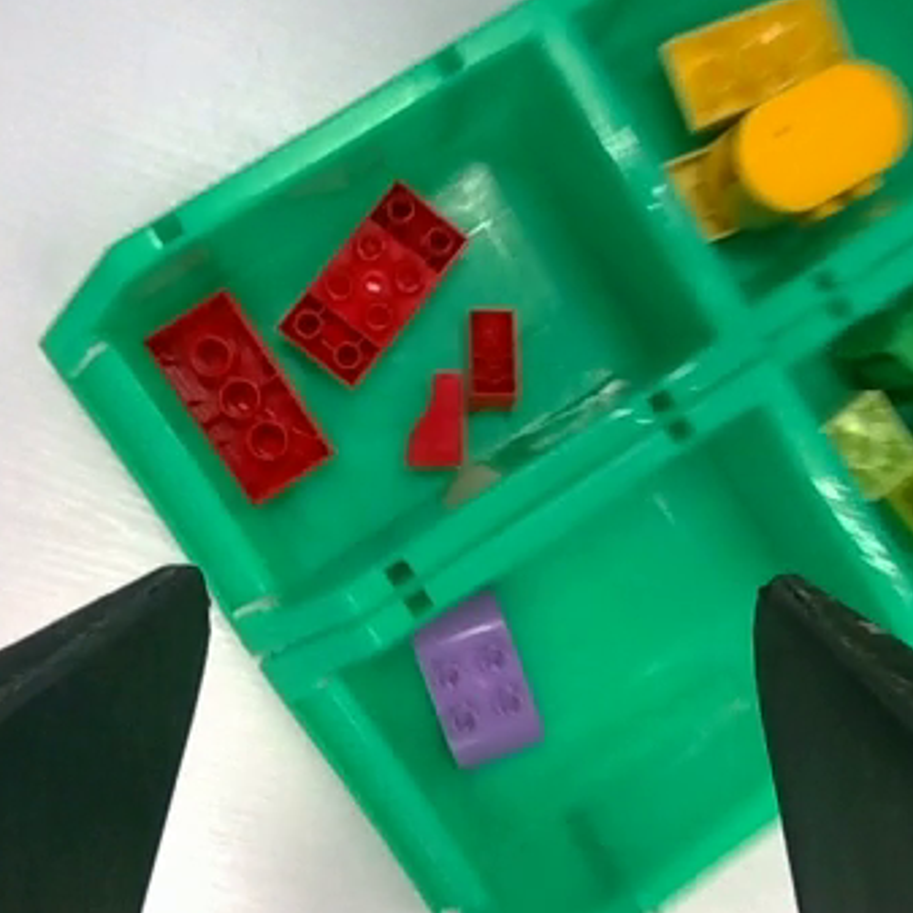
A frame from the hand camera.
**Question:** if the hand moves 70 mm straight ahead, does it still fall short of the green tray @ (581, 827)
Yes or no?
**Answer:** no

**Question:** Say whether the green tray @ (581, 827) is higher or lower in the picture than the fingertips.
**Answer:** lower

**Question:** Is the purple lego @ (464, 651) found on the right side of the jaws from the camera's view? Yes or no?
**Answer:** no

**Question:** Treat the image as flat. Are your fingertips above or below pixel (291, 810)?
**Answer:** above

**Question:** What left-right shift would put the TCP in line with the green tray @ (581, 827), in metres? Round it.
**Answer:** right by 0.03 m

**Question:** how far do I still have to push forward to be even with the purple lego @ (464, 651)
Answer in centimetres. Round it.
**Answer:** 10 cm

